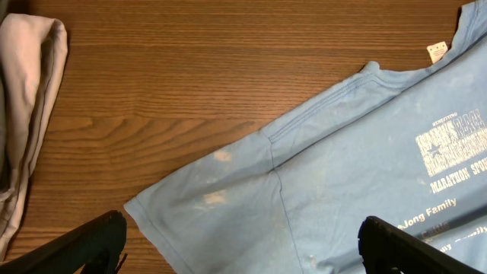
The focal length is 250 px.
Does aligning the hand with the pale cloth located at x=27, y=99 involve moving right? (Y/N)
N.

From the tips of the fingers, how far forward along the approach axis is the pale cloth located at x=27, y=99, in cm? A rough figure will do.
17 cm.

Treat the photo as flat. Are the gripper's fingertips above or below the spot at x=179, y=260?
Above.

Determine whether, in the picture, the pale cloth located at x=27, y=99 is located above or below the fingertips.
Above.

